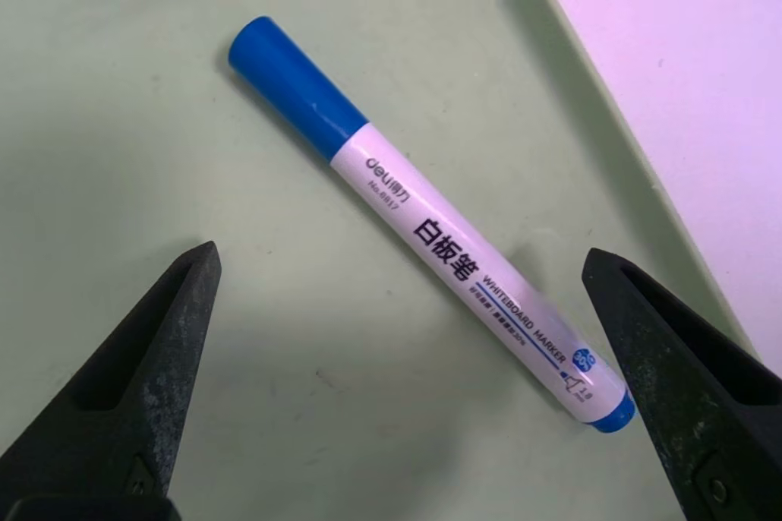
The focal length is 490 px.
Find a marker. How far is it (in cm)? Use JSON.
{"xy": [523, 320], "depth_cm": 12.8}
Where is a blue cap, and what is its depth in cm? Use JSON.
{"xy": [269, 61], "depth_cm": 12.3}
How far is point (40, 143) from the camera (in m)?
0.131
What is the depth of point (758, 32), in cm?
15.7
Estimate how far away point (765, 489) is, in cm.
6.6
